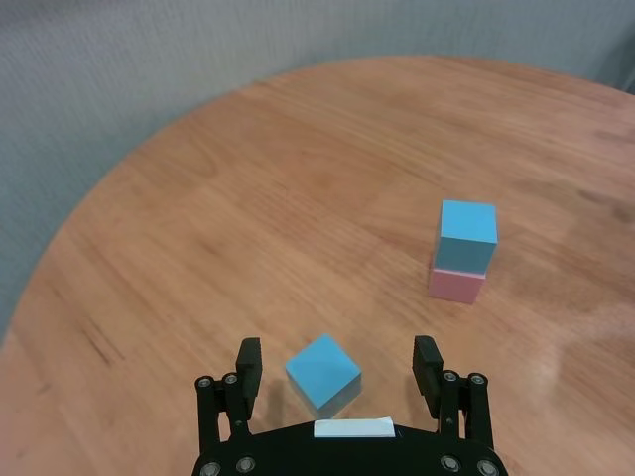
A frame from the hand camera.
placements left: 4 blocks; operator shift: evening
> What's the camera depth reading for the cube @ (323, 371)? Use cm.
20.3
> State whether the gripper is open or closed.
It is open
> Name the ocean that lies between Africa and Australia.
The Indian Ocean lies between Africa and Australia.
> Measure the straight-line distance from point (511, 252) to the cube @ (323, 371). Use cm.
16.7
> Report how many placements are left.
4 blocks
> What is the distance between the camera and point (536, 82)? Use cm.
41.1
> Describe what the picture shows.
A black robot gripper reaches over a round wooden table that holds a few small colored blocks, some of them stacked.
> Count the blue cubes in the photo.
Two
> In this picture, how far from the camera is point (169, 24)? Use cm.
37.8
